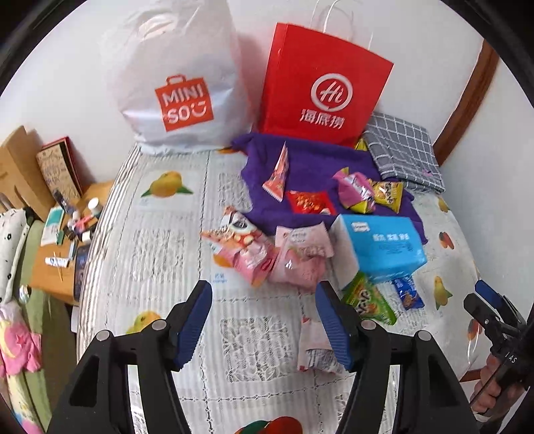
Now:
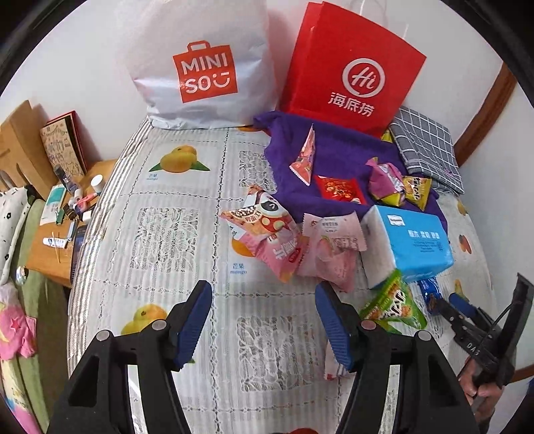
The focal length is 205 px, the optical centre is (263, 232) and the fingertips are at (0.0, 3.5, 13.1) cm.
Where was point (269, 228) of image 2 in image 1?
[240, 243]
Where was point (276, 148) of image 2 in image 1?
[250, 169]
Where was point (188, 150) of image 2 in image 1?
[174, 175]
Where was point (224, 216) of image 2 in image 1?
[204, 234]
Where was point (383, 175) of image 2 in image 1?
[349, 186]
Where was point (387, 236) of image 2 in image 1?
[351, 242]
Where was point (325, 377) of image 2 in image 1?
[298, 368]
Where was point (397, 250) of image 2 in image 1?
[361, 254]
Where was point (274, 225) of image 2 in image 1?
[244, 240]
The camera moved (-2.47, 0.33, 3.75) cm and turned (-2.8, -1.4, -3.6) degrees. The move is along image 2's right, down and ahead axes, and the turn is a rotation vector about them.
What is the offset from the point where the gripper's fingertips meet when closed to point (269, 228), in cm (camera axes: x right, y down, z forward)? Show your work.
Same point in image 1: (240, 243)
Lens distortion: small
Without the rotation = (240, 243) rotated by (2.8, 1.4, 3.6) degrees = (245, 232)
Parallax in x = 245 − 269 = -24 px
Pixels from centre = 245 − 263 = -18 px
Depth = (focal length × move right − pixels from centre × move ahead) / parallax = (205 × (-2.47) − (-18) × 3.75) / (-24) = (-506.35 − (-67.5)) / (-24) = -438.85 / (-24) = 18.3 cm
Right of the camera = (x − centre x) × depth / focal length = (269 − 263) × 18.3 / 205 = 0.5 cm
Down from the camera = (y − centre y) × depth / focal length = (228 − 232) × 18.3 / 205 = -0.4 cm
Offset = (right, down, depth) − fingertips = (0.5, -0.4, 18.3) − (0.0, 3.5, 13.1) = (0.5, -3.9, 5.2) cm
Would the fingertips close on that exact spot? no
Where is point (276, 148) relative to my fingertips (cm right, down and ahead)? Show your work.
Same point in image 1: (250, 169)
Lens distortion: small
Without the rotation = (250, 169) rotated by (2.8, 1.4, 3.6) degrees = (259, 157)
Parallax in x = 259 − 276 = -17 px
Pixels from centre = 259 − 263 = -4 px
Depth = (focal length × move right − pixels from centre × move ahead) / parallax = (205 × (-2.47) − (-4) × 3.75) / (-17) = (-506.35 − (-15)) / (-17) = -491.35 / (-17) = 28.9 cm
Right of the camera ≈ 1.8 cm
Down from the camera ≈ -12.6 cm
Offset = (right, down, depth) − fingertips = (1.8, -12.6, 28.9) − (0.0, 3.5, 13.1) = (1.8, -16.1, 15.8) cm
Would the fingertips close on that exact spot? no
